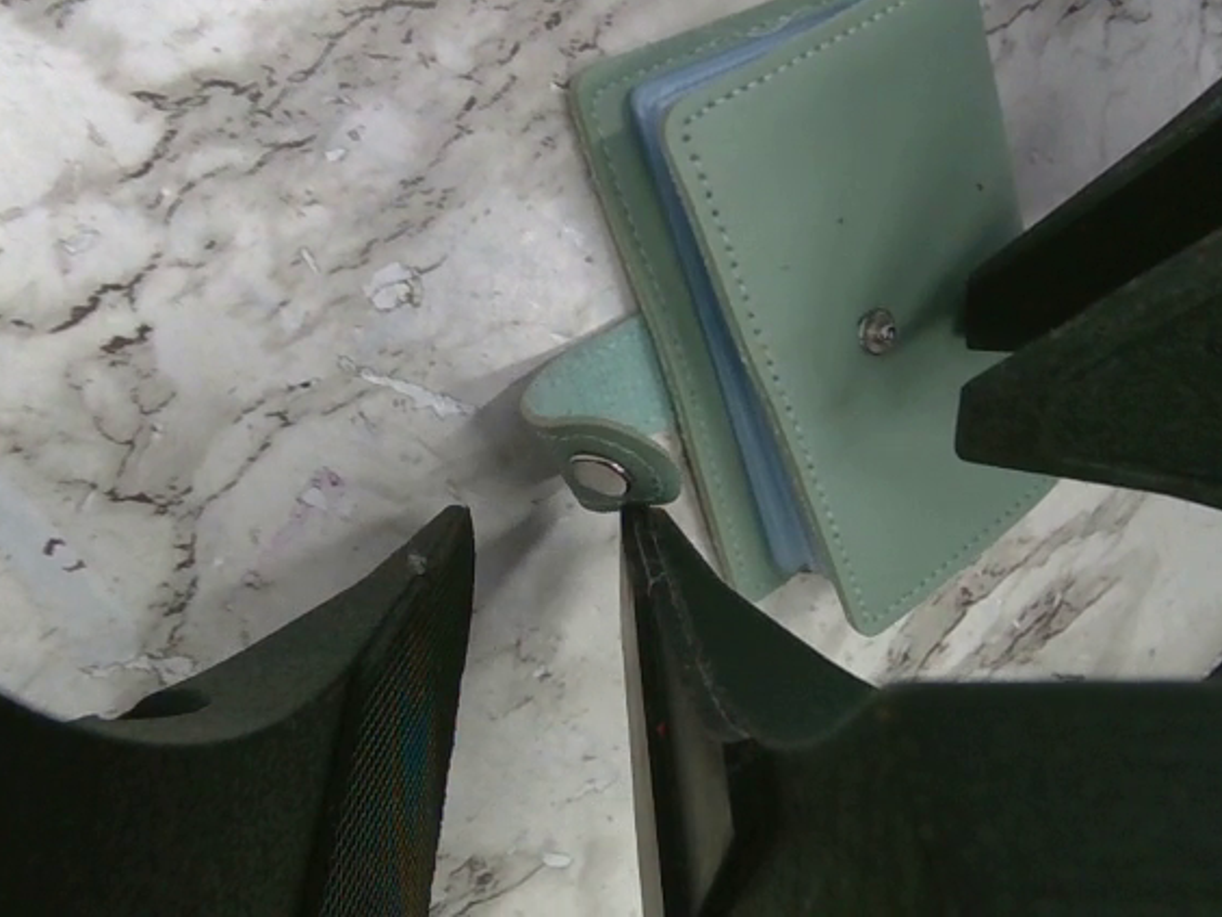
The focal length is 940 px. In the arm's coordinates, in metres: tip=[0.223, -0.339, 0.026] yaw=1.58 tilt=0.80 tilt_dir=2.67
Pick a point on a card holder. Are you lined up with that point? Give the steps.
Card holder: pixel (789, 135)
Spot straight below the gripper: (512, 502)
Offset right in the picture ≈ 0.038 m
Offset up in the picture ≈ 0.061 m
Picture right, in the arm's axes = (cos(yaw), sin(yaw)) = (cos(1.58), sin(1.58)) = (-0.009, 1.000)
Picture up, in the arm's axes = (-sin(yaw), cos(yaw)) = (-1.000, -0.009)
Move = offset right × picture right + offset up × picture up = 0.038 × (-0.009, 1.000) + 0.061 × (-1.000, -0.009) = (-0.061, 0.037) m
New position = tip + move = (0.223, -0.339) + (-0.061, 0.037) = (0.162, -0.302) m
Distance to move = √((-0.061)² + 0.037²) = 0.071 m
Lined up (within 0.02 m)? 0.071 ≥ 0.02, so no
